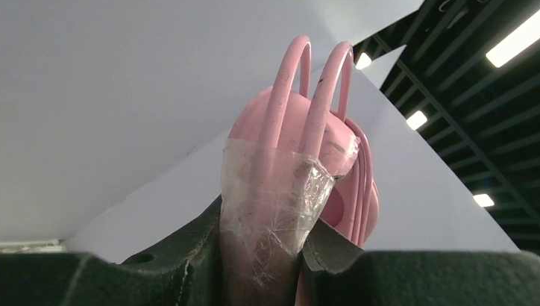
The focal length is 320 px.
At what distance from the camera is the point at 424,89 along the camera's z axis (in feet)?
7.950

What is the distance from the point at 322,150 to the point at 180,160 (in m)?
0.849

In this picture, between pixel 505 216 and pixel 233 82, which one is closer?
pixel 233 82

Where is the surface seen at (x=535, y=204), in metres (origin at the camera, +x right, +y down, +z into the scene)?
(1.865, 0.358, 2.187)

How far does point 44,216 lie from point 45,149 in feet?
0.844

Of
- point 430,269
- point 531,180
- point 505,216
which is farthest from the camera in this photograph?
point 505,216

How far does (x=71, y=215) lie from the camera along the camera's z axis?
0.783m

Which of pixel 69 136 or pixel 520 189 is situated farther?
pixel 520 189

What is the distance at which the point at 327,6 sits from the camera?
0.688 metres

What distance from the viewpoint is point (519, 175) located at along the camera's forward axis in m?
2.205

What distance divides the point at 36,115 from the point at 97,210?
44.9 centimetres

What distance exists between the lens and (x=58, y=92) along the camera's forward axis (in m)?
0.451

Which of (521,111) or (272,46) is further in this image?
(521,111)

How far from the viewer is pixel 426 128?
2770 millimetres

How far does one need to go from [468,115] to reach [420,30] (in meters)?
0.703

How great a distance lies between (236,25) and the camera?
1.846ft

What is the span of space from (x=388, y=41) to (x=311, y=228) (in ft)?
9.114

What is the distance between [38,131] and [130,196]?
438mm

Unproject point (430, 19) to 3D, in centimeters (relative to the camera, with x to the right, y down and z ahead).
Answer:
(106.7, -88.8, 210.4)

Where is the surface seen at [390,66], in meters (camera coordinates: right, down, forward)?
(0.464, -0.331, 1.228)

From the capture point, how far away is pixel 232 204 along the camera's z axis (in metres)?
0.088

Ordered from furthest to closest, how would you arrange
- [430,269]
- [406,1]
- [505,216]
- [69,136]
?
[505,216], [406,1], [69,136], [430,269]

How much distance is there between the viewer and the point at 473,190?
2.670 metres
